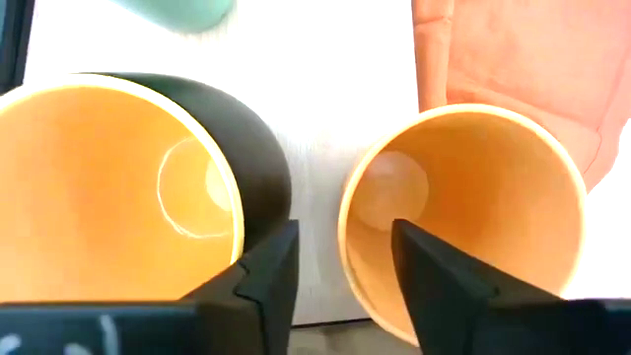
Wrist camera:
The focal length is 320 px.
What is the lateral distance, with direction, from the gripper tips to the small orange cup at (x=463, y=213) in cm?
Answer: right: 6
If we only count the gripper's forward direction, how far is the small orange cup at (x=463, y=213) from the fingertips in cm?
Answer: 4
